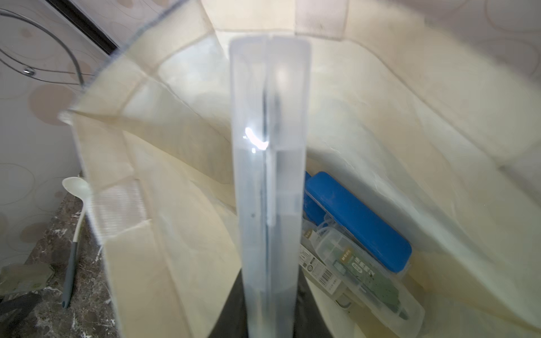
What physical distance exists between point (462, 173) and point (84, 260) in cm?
69.5

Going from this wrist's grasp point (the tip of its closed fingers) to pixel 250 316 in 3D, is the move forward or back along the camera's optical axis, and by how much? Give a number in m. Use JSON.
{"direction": "back", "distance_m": 0.034}

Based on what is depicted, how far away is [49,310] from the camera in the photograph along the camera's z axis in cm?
44.1

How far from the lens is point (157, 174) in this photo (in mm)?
165

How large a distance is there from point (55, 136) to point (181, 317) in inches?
28.54

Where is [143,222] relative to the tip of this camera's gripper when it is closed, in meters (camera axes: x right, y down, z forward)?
(-0.092, -0.013, 0.043)

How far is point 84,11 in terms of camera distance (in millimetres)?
503

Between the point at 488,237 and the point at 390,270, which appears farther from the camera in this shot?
the point at 390,270

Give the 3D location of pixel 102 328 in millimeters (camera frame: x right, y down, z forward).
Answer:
(-350, 313, 395)

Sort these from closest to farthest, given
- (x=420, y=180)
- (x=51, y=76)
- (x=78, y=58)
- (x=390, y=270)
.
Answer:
(x=420, y=180) < (x=390, y=270) < (x=51, y=76) < (x=78, y=58)

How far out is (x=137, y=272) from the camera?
4.74 inches

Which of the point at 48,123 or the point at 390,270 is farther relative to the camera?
the point at 48,123

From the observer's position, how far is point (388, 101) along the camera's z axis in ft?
0.454

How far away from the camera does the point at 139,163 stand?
16.2cm

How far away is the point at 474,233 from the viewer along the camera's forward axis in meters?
0.126

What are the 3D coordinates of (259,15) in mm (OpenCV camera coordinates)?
(-8, -114, 151)

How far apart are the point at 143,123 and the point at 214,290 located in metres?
0.161

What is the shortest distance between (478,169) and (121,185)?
23.4cm

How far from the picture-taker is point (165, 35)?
0.161 m

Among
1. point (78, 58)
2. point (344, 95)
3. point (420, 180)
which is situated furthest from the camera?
point (78, 58)

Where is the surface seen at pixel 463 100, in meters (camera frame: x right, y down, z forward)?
(0.101, -0.033, 0.099)

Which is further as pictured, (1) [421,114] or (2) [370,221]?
(2) [370,221]

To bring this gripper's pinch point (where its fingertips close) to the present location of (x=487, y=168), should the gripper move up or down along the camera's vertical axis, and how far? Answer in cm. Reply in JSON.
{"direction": "up", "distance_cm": 5.0}

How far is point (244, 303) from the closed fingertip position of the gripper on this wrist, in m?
0.026

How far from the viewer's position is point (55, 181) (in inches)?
22.14

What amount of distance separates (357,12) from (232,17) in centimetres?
9.6

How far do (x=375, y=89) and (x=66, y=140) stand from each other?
80.6cm
